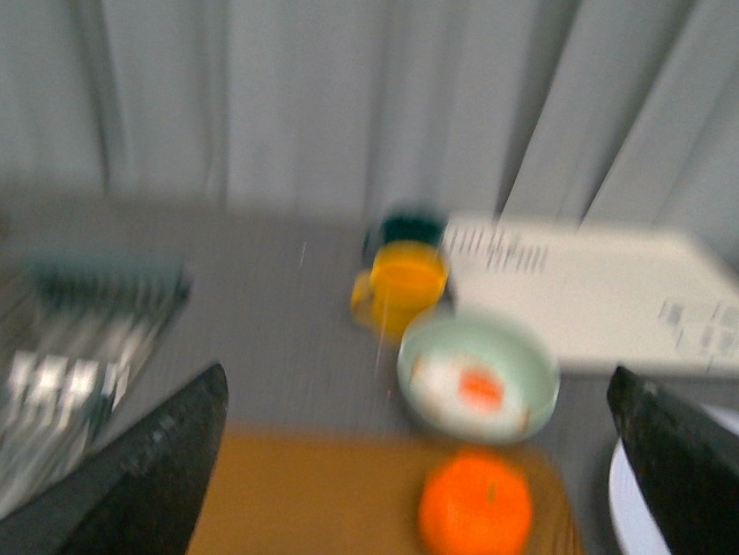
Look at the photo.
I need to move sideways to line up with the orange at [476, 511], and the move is 5.6 cm to the right.
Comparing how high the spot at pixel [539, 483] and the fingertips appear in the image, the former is lower.
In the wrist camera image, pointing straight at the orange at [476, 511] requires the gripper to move down.
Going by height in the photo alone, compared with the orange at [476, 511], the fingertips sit higher.
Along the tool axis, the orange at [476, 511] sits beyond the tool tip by 9.4 cm.
